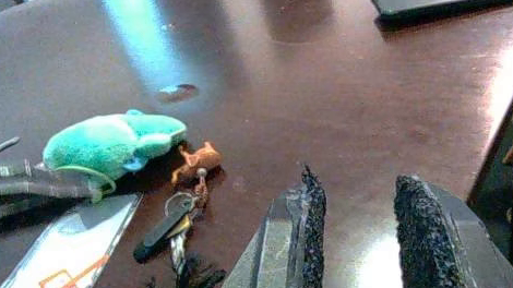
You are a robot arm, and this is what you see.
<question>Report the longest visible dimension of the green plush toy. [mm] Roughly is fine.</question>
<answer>90</answer>
